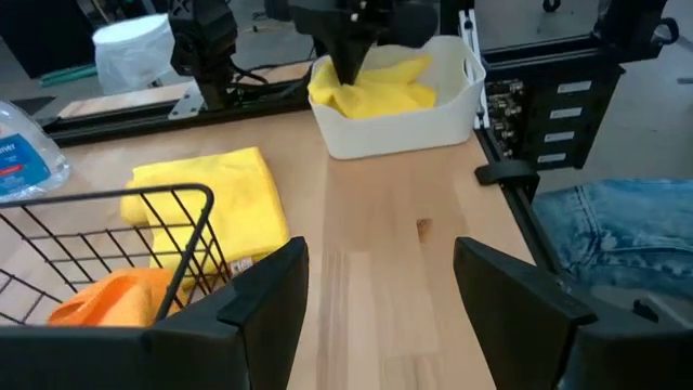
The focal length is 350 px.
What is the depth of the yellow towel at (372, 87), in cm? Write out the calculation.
True span ~ 13.4 cm
Edges: (309, 90), (424, 86)
Span in the image = sqrt((424 - 309)**2 + (90 - 86)**2) = 115 px
Depth = focal length * true span / span in the image = 350 * 13.4 / 115 = 40.8 cm
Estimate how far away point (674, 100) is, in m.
1.816
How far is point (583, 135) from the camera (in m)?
0.572
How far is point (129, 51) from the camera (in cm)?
199.0
